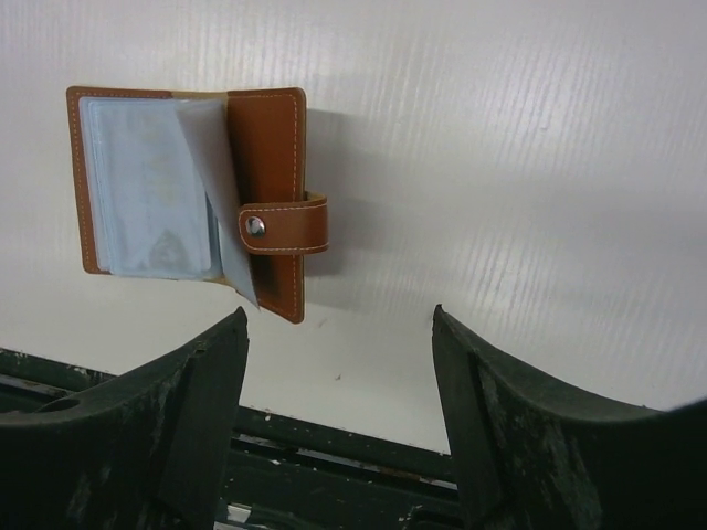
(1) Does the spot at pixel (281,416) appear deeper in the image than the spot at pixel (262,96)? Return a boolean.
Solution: True
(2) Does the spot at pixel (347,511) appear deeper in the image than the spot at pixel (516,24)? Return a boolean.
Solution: True
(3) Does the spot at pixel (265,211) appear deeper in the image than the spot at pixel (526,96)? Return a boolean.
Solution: False
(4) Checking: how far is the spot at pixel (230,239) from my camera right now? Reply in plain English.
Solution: The estimated depth of the spot at pixel (230,239) from the camera is 18.9 cm.
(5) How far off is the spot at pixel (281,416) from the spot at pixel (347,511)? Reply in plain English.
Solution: The actual distance between the spot at pixel (347,511) and the spot at pixel (281,416) is close to 8.2 cm.
